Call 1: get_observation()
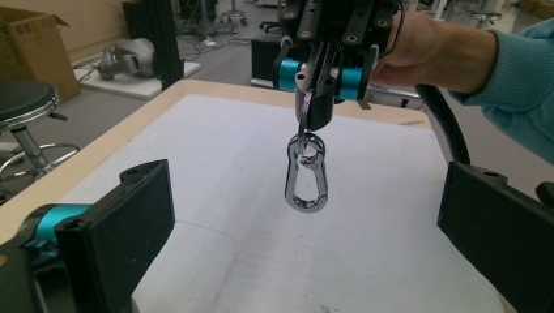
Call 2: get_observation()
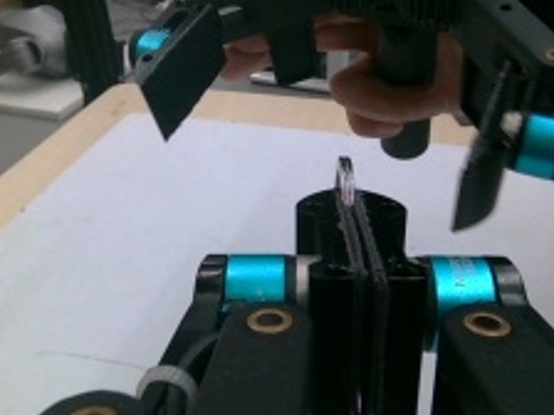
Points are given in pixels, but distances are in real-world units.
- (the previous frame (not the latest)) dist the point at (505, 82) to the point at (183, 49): 3.111m
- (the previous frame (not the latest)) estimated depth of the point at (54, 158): 1.370m
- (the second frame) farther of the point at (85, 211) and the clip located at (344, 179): the point at (85, 211)
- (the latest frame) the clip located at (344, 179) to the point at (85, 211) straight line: 0.382m
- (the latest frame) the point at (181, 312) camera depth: 0.372m
